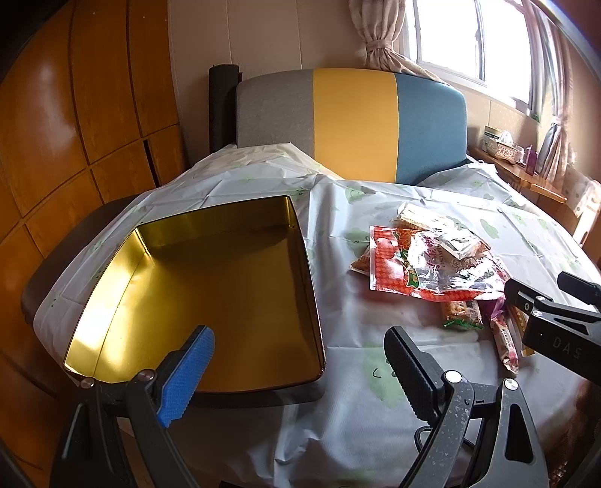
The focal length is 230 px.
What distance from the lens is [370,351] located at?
7.80 inches

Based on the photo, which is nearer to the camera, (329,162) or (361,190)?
(361,190)

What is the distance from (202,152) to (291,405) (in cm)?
153.4

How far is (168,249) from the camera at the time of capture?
34.9 cm

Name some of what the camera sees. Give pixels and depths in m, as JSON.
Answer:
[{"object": "gold-lined tin box", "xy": [210, 293], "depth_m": 0.271}]

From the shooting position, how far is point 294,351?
0.683 ft

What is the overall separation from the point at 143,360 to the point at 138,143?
1175 mm

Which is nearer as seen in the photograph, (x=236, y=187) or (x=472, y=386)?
(x=472, y=386)

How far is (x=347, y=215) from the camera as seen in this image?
14.92 inches

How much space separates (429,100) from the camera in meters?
0.732

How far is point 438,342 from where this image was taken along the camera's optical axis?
19.7 centimetres

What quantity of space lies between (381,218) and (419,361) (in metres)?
0.334

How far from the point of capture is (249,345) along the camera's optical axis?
0.709ft

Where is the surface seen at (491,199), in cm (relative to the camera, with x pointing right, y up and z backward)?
(70.4, 23.0, -60.2)

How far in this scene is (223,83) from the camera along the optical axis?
2.941 feet

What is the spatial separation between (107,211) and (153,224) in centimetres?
48.4

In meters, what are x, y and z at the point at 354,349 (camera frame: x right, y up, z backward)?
(0.052, -0.082, -0.201)

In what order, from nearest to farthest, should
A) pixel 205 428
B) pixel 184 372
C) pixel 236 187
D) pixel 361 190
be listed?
pixel 184 372 < pixel 205 428 < pixel 361 190 < pixel 236 187
